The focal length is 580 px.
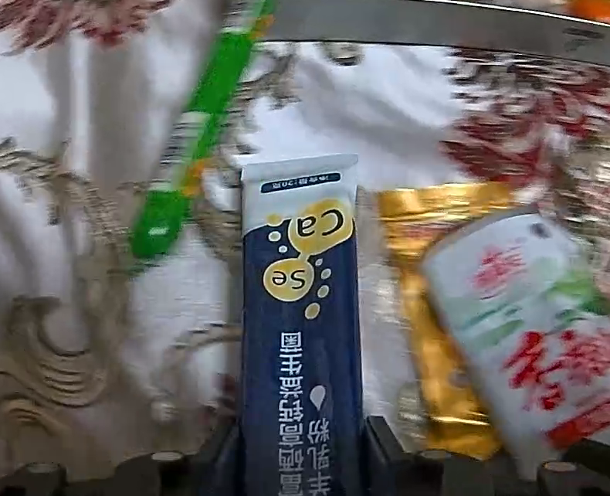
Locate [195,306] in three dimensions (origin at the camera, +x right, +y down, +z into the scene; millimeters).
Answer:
(-37, 19, 189)

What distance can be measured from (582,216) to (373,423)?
0.515 feet

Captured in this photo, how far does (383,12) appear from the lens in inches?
10.60

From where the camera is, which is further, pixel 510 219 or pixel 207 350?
pixel 510 219

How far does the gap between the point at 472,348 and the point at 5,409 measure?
154 mm

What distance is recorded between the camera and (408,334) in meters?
0.20

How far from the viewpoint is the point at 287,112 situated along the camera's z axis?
0.26 m

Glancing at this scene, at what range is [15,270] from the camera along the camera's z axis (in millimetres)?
188

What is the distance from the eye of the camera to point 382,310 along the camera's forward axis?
197 mm

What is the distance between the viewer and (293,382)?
153 millimetres

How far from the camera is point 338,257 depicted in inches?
6.97

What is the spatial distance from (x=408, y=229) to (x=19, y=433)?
0.15 metres

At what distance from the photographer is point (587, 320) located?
180 millimetres

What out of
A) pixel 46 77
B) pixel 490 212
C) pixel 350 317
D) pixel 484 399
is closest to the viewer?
pixel 350 317

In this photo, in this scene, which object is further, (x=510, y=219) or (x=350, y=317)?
(x=510, y=219)

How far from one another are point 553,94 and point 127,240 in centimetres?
20.9

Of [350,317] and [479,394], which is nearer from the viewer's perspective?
[350,317]

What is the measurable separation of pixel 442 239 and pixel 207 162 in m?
0.10

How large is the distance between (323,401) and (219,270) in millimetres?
70

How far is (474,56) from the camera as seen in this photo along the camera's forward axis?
0.28 m

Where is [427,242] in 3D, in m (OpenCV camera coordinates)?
(0.046, -0.002, 0.211)

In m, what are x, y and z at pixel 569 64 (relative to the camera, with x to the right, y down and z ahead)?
(0.142, -0.101, 0.274)

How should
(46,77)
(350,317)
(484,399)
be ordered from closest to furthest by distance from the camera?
(350,317) → (484,399) → (46,77)
